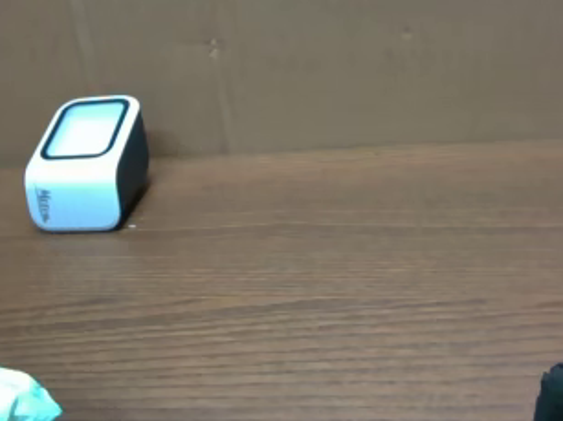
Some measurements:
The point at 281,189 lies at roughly 56.5 cm from the camera.
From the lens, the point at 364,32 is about 56.9 cm away.
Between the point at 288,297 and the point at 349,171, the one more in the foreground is the point at 288,297.
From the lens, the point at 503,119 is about 59.1 cm away.
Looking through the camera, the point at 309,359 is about 36.6 cm away.
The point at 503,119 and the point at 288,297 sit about 31.3 cm from each other.
